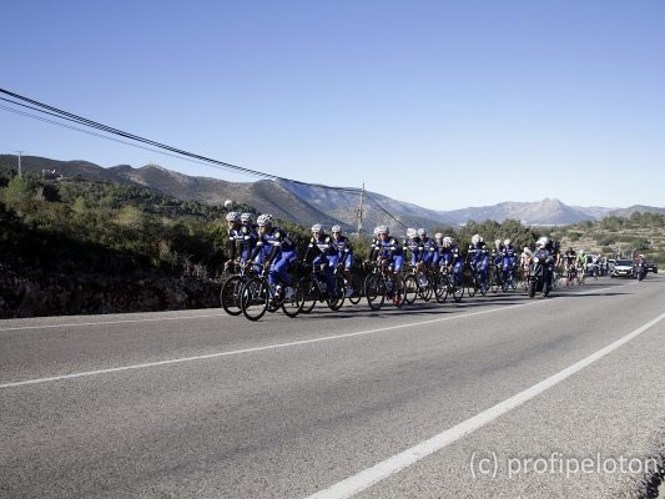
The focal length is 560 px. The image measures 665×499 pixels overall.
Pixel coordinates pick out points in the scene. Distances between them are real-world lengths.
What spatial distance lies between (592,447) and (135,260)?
1407cm

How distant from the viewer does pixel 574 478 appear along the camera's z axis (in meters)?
3.85

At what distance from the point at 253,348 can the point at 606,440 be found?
4946 mm

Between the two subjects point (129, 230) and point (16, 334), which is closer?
point (16, 334)

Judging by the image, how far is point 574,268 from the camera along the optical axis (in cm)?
3189

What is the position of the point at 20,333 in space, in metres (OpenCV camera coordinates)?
(-4.78, 1.29, 8.59)

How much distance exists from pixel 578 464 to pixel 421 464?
46.6 inches

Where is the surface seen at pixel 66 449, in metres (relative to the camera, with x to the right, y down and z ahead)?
(-1.89, 1.43, 3.99)

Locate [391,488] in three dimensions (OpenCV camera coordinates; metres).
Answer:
(0.37, 1.52, 3.54)

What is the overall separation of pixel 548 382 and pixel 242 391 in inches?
142

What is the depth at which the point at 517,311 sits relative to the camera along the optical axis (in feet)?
50.9

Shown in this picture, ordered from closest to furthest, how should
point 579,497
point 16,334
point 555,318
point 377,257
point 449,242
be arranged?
point 579,497, point 16,334, point 555,318, point 377,257, point 449,242

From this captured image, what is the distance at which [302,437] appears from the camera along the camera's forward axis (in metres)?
4.41

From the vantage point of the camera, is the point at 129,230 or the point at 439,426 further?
the point at 129,230

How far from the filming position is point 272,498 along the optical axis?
3.36 meters

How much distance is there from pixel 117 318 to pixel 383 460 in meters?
8.23

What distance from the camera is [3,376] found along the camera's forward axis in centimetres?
596

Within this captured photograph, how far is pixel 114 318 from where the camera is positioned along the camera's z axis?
1081 centimetres

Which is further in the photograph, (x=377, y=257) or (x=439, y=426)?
(x=377, y=257)

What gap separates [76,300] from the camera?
1333 cm

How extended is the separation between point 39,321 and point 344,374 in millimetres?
6336

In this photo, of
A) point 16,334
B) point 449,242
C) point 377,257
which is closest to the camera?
point 16,334

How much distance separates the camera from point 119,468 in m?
3.70
